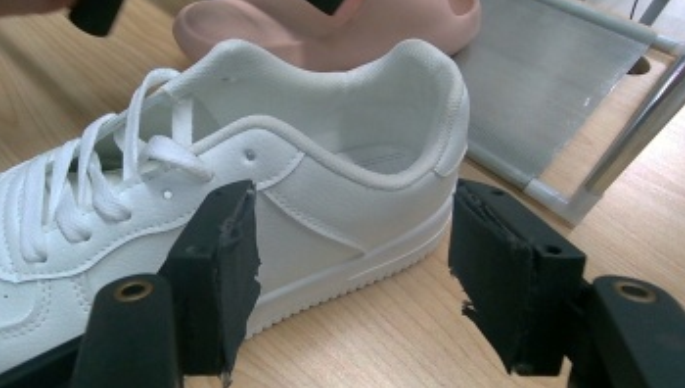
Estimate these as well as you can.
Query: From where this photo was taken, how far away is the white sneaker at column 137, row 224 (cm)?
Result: 14 centimetres.
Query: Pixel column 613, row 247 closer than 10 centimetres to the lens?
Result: No.
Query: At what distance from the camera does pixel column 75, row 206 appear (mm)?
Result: 145 millimetres.
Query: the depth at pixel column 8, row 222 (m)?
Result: 0.15 metres.
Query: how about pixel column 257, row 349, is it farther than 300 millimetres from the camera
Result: No.
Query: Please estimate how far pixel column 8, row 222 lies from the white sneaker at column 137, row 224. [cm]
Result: 5 centimetres.
